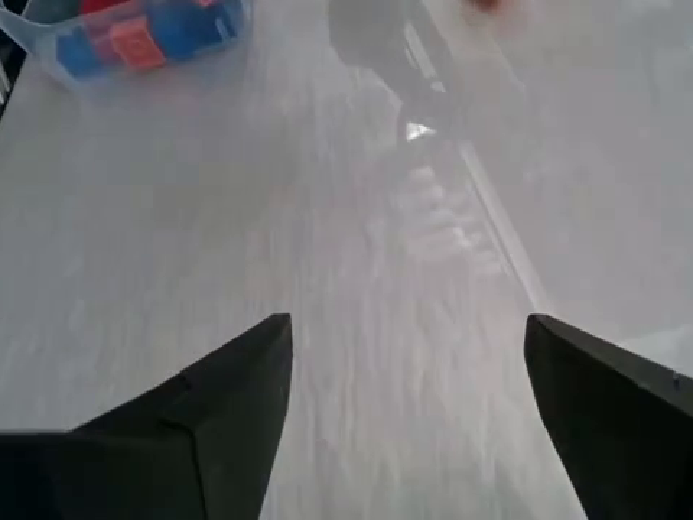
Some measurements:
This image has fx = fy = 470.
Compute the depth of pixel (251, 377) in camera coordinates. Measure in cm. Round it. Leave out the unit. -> 8
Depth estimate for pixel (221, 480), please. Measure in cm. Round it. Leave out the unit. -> 7
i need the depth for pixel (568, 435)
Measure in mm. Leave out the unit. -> 87
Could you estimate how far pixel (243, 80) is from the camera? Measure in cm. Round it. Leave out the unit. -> 38
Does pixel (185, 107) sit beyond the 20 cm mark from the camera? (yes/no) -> Yes.
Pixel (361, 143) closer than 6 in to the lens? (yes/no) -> No.
